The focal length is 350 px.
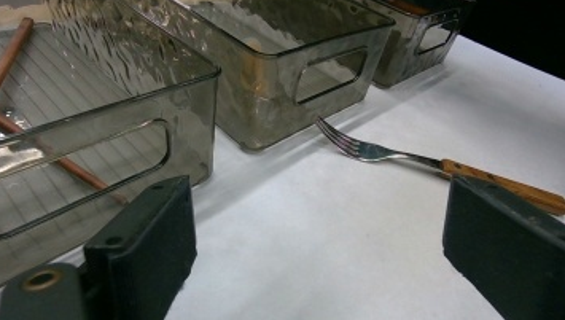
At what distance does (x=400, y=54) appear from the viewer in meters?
0.336

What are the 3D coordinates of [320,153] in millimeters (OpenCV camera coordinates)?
(29, -5, 263)

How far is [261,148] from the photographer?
0.252 meters

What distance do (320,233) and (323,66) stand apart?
0.206 metres

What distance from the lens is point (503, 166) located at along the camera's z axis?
0.958 ft

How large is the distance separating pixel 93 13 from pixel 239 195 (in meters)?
0.180

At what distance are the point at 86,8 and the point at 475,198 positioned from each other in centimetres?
29.7

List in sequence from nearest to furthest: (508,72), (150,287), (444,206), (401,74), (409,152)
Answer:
1. (150,287)
2. (444,206)
3. (409,152)
4. (401,74)
5. (508,72)

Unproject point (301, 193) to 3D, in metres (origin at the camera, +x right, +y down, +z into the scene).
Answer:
(0.013, 0.022, 0.228)

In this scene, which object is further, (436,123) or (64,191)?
(436,123)

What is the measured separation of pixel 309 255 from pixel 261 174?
68 millimetres

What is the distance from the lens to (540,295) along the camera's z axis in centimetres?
6.6

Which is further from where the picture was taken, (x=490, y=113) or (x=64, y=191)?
(x=490, y=113)

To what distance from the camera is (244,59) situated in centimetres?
20.8

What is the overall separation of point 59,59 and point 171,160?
7.45 inches

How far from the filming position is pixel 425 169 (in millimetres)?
270

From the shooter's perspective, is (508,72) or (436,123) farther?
(508,72)

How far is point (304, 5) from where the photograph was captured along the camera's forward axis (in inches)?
13.73

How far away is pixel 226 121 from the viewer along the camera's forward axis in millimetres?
252

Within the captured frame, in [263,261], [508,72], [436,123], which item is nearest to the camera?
[263,261]

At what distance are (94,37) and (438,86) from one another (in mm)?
343

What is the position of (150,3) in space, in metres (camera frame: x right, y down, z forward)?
(-0.098, -0.116, 0.261)

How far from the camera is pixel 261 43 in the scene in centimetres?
38.8
